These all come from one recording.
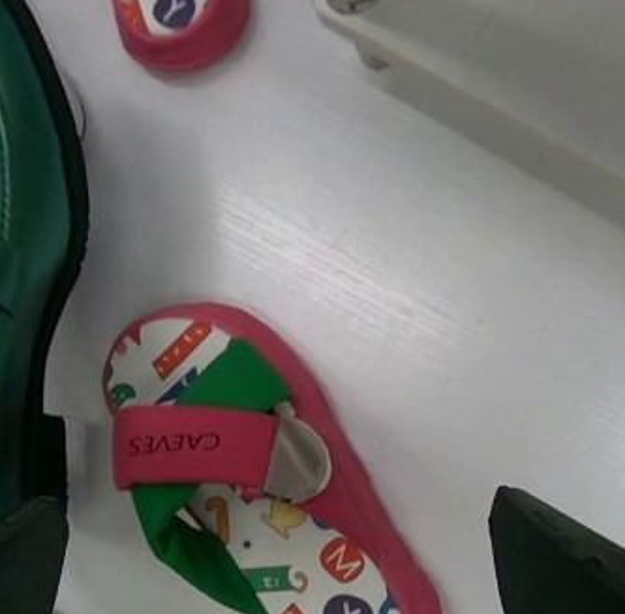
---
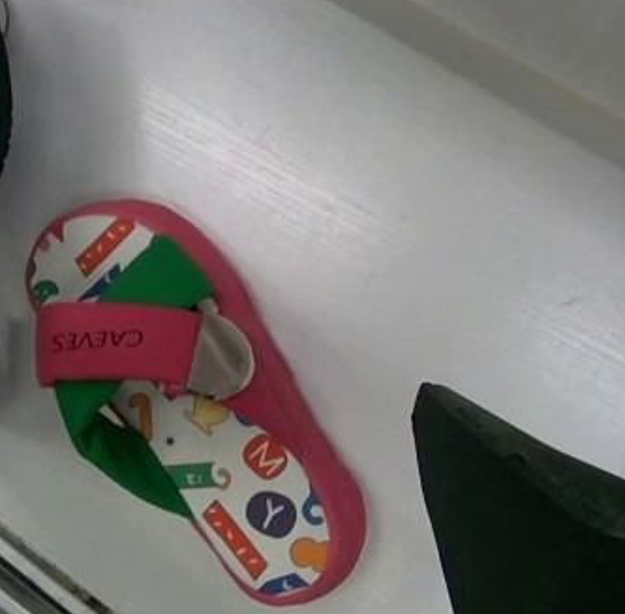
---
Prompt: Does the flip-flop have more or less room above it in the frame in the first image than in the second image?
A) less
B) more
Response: B

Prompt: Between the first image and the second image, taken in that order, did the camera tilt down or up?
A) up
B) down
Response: B

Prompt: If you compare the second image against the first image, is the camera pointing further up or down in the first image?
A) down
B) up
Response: B

